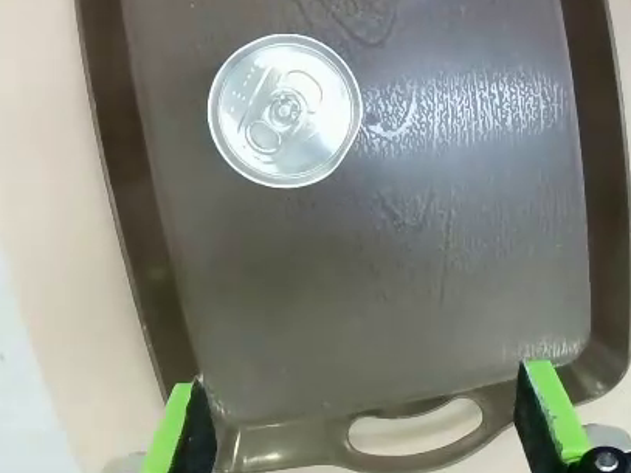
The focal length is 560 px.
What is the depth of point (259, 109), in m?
0.187
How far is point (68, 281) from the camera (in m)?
0.322
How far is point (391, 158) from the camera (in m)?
0.312
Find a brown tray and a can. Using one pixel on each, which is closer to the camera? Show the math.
Brown tray: pixel (389, 289), depth ≈ 32.7 cm
Can: pixel (286, 107), depth ≈ 18.7 cm
Compare the depths: 18.7 < 32.7
Answer: can
